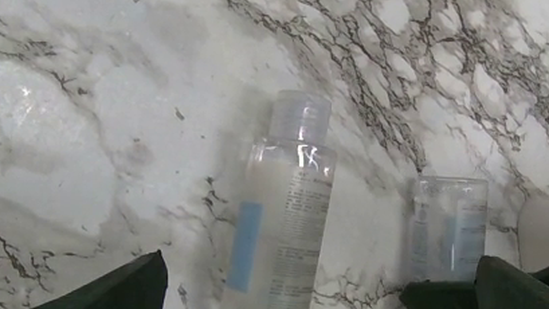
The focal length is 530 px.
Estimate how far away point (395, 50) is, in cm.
30.7
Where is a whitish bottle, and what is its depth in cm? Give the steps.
Position in the image: (290, 167)
Edges: (239, 212), (324, 228)
Size in the image = sqrt((324 - 239)^2 + (228 - 212)^2) = 86 px
Physical size: about 3.9 cm
Distance = focal length * physical size / size in the image = 530 * 3.9 / 86 = 24.0 cm
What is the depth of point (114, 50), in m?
0.224
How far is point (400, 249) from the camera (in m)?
0.317
